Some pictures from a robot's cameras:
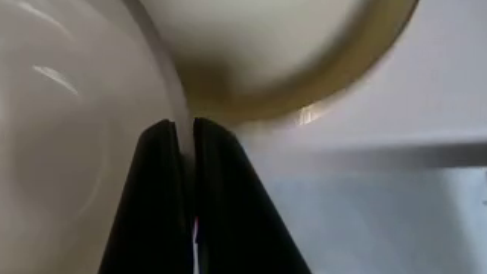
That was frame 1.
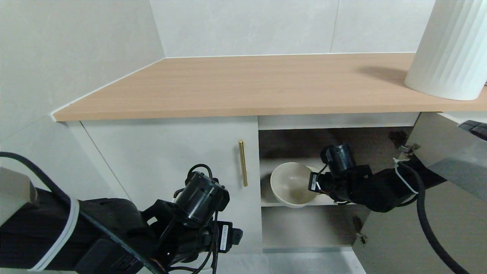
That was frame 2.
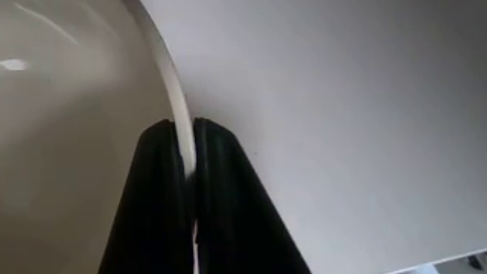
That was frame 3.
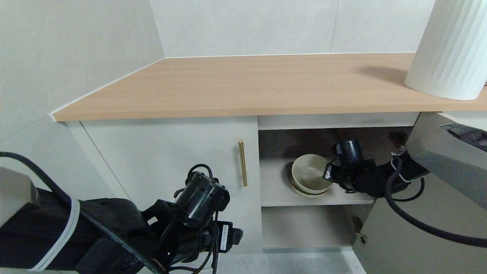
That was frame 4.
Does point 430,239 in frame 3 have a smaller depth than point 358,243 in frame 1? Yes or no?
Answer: Yes.
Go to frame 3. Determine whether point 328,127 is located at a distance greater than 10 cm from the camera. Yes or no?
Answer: Yes.
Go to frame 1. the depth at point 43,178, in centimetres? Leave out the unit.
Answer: 17.1
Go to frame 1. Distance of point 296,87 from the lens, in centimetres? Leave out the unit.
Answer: 21.5
